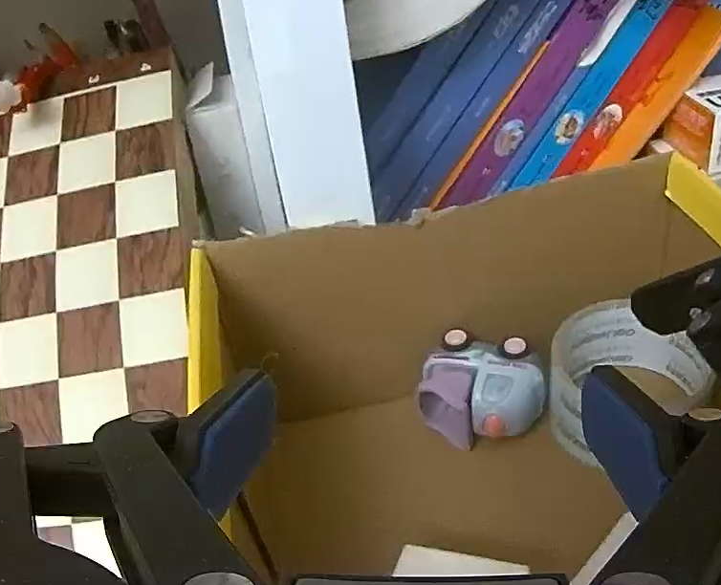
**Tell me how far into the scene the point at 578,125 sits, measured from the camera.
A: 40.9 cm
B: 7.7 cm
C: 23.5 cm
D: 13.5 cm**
A

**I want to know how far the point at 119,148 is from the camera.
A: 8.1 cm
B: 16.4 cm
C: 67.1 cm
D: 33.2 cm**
D

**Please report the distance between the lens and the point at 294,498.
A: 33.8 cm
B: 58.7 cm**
A

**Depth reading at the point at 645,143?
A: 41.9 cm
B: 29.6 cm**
A

